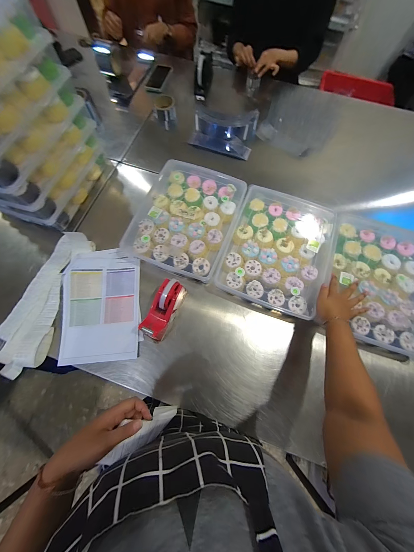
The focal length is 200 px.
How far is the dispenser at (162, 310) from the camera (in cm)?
53.8
